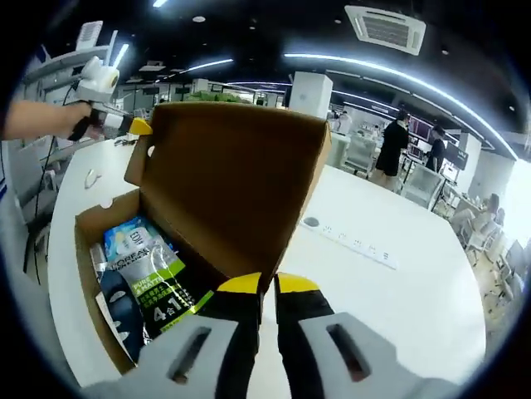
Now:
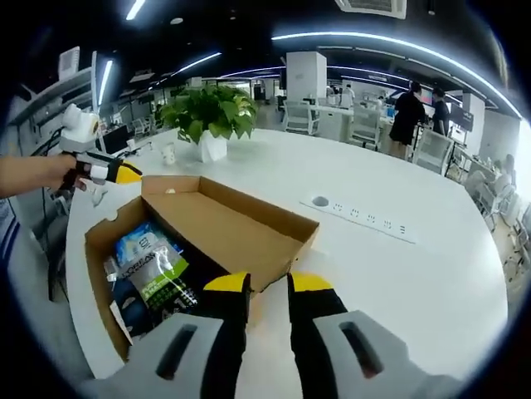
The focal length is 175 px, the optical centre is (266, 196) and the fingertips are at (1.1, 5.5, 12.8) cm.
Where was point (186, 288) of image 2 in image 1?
[181, 288]
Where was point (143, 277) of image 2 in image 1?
[136, 272]
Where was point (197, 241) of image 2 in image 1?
[195, 243]
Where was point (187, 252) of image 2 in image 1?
[183, 253]
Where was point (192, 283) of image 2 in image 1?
[186, 284]
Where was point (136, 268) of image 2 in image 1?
[128, 261]
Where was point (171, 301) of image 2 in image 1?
[165, 300]
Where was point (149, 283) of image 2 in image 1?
[142, 280]
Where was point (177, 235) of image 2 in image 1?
[174, 235]
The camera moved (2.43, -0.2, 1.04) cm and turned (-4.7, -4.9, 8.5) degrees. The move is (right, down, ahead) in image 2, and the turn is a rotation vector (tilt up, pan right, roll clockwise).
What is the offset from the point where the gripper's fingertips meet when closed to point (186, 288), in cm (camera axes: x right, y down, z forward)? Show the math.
Match in image 1: (181, 288)
Lens distortion: too large to triangulate
Depth ≈ 15.6 cm
Right of the camera ≈ -8.6 cm
Down from the camera ≈ 9.8 cm
From the fingertips = (right, down, depth) − fingertips = (-8.6, 9.8, 15.6) − (1.1, 5.5, 12.8) = (-9.7, 4.3, 2.8) cm
Would the fingertips close on that exact spot? no
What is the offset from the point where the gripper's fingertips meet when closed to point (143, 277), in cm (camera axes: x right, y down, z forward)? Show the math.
Match in image 1: (136, 272)
Lens distortion: too large to triangulate
Depth ≈ 16.0 cm
Right of the camera ≈ -15.1 cm
Down from the camera ≈ 9.9 cm
From the fingertips = (right, down, depth) − fingertips = (-15.1, 9.9, 16.0) − (1.1, 5.5, 12.8) = (-16.2, 4.4, 3.2) cm
Would the fingertips close on that exact spot? no
